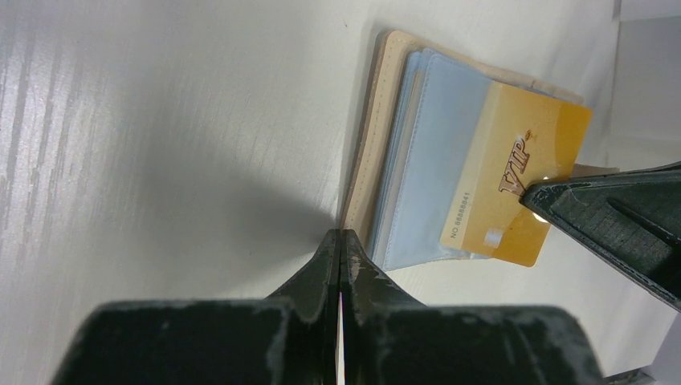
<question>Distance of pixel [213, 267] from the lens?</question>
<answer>Roughly 12.5 centimeters.</answer>
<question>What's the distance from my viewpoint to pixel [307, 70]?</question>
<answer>Roughly 12.2 centimeters.</answer>
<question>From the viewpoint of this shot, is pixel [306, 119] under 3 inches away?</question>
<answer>No.</answer>
